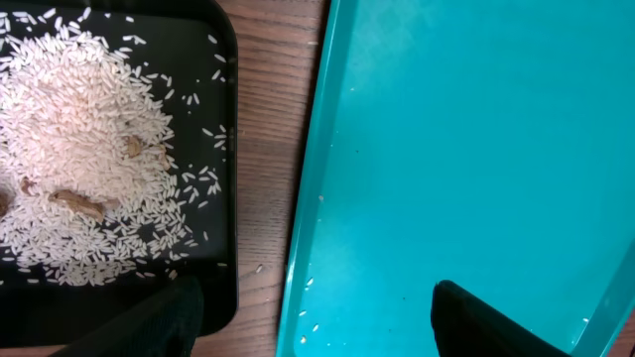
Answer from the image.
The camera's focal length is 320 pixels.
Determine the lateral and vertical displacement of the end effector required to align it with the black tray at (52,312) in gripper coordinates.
Left 0.163 m and down 0.088 m.
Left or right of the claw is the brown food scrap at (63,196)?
Left.
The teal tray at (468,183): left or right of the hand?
Right.
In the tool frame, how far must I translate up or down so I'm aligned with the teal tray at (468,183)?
Down 0.030 m.
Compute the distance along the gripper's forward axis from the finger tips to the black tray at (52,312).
0.069 m.
